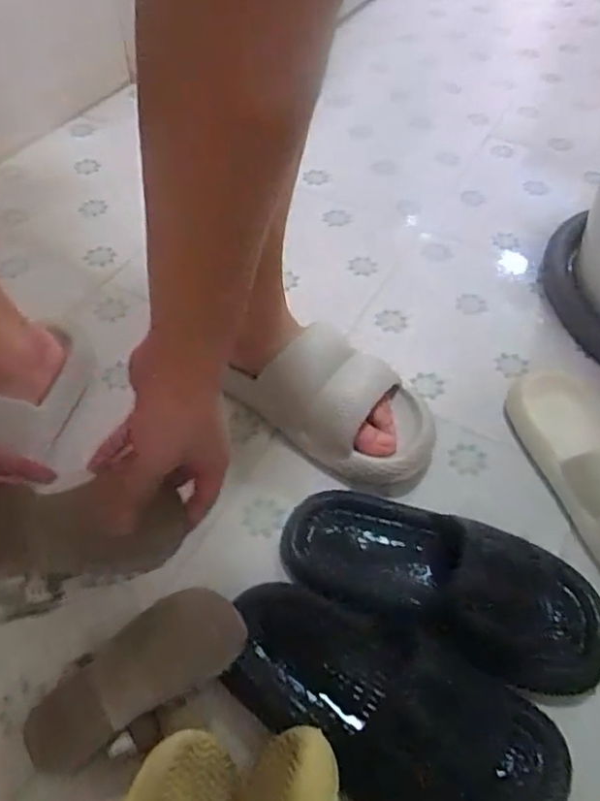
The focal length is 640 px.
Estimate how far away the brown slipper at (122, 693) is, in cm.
46.4
